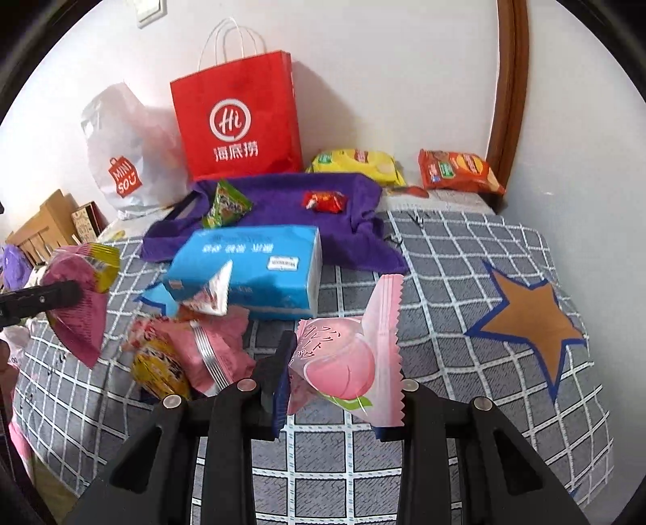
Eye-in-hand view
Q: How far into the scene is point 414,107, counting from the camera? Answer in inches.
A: 16.8 inches
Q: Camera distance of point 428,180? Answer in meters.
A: 0.447 meters
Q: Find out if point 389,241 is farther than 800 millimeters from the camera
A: No
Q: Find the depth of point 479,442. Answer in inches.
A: 1.9 inches
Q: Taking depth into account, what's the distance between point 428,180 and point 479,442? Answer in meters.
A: 0.492 meters
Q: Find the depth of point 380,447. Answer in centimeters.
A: 14.8 centimeters
